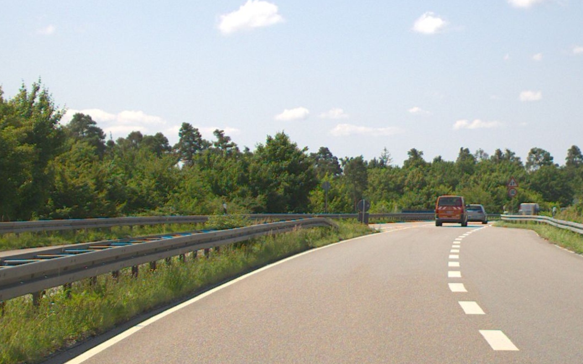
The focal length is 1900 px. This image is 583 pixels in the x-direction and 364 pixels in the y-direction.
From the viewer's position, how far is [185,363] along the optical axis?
1736cm

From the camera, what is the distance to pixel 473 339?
20406mm

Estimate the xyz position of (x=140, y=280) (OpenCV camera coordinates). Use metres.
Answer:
(-2.09, 1.36, 26.35)

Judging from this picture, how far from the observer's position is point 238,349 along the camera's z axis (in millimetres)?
18966

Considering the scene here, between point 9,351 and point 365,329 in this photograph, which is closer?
point 9,351

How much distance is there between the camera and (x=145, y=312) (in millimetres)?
22781

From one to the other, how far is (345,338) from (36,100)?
148 ft

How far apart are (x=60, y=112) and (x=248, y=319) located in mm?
45561

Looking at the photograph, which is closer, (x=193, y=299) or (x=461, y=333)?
(x=461, y=333)

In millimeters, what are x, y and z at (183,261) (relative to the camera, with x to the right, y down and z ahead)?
(-1866, 1364, 32829)

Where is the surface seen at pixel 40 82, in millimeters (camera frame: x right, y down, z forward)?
(-9260, -3637, 70481)

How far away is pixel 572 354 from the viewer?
18569 mm

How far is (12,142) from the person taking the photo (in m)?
60.5

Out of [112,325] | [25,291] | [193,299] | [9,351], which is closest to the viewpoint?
[9,351]

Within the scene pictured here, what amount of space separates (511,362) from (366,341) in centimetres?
264

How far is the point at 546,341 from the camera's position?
2008 cm

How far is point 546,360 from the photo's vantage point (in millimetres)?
17906

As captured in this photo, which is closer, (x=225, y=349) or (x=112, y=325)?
(x=225, y=349)

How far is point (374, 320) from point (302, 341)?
3809 millimetres

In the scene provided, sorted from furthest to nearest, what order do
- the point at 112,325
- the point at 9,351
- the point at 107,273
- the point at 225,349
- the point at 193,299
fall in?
1. the point at 193,299
2. the point at 107,273
3. the point at 112,325
4. the point at 225,349
5. the point at 9,351

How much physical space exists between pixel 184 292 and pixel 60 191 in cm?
4238

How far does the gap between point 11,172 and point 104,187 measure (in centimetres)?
1812

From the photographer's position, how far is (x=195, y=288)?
28.7m
